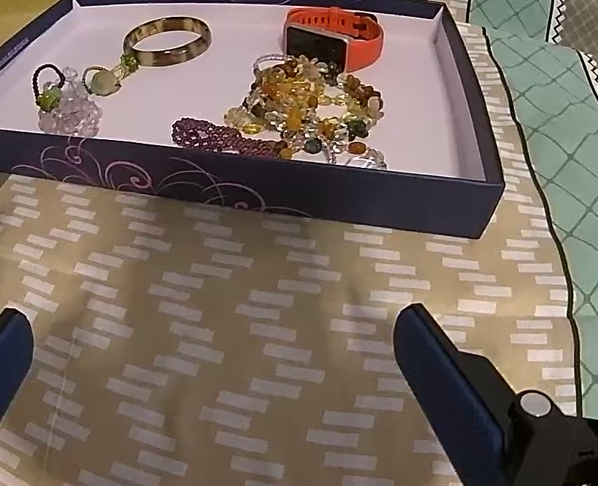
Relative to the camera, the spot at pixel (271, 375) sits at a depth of 0.146 m.
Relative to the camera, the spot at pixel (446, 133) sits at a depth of 0.228 m.
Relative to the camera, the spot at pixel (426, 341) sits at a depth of 0.100 m.
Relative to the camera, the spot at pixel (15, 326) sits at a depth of 0.092 m.
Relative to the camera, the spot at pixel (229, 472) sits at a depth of 0.125 m.
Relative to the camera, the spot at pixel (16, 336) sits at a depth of 0.092 m.
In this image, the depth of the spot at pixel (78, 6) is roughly 0.300 m.
